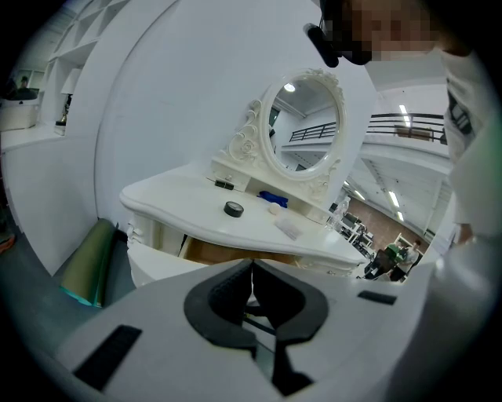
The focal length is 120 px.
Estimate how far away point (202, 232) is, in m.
0.199
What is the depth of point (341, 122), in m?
0.555
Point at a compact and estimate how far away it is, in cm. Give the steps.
Pixel: (234, 208)
Edge pixels: (224, 205), (242, 213)
Apparent span = √((242 − 224)² + (213 − 205)²) = 20 px
Physical span ≈ 4.8 cm
Distance from the camera = focal length × physical span / apparent span = 120 × 4.8 / 20 = 28.8 cm
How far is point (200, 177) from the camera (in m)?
0.450
